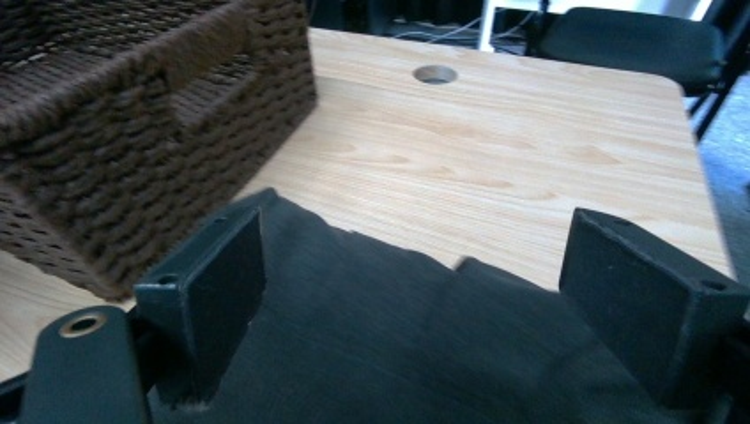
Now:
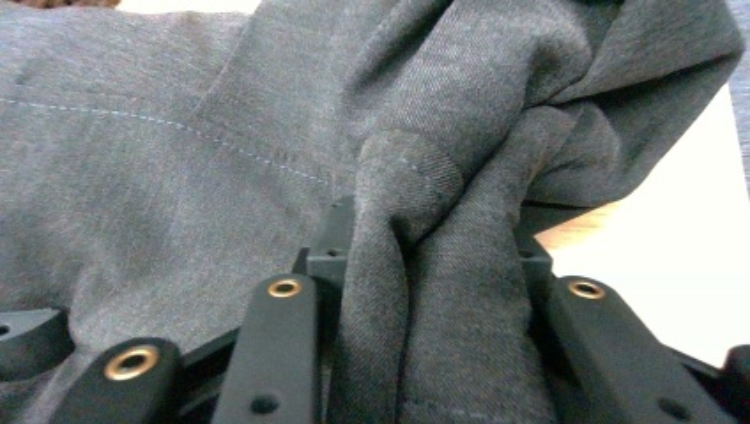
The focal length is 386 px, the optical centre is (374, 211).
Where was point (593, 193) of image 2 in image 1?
out of view
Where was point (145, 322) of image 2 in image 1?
out of view
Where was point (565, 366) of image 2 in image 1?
on the gripper
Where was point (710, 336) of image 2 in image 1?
out of view
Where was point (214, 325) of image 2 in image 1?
out of view
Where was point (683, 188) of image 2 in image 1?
out of view
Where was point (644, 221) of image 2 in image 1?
out of view
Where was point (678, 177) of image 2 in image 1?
out of view
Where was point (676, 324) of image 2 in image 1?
out of view
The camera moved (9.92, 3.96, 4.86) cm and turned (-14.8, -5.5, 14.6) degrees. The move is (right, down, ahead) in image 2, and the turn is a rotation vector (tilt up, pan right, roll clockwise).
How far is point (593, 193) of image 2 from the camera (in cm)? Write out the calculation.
Same point in image 1: out of view, so can't triangulate
Depth by eye ≈ 9.8 cm
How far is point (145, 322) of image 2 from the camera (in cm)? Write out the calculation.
Same point in image 1: out of view, so can't triangulate
Depth by eye ≈ 10.3 cm
